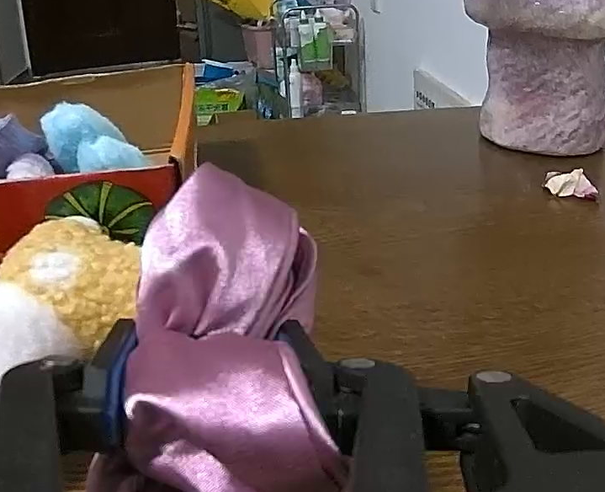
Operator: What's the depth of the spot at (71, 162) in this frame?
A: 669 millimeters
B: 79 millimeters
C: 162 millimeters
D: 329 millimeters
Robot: D: 329 millimeters
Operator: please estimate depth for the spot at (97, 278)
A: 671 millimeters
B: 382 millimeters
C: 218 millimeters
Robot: C: 218 millimeters
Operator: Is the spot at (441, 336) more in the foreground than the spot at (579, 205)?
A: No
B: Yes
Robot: B: Yes
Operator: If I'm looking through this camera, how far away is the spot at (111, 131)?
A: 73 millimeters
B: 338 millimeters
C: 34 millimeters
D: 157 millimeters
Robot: B: 338 millimeters
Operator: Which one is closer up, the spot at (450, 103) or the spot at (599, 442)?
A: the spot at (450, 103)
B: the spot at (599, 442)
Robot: B: the spot at (599, 442)
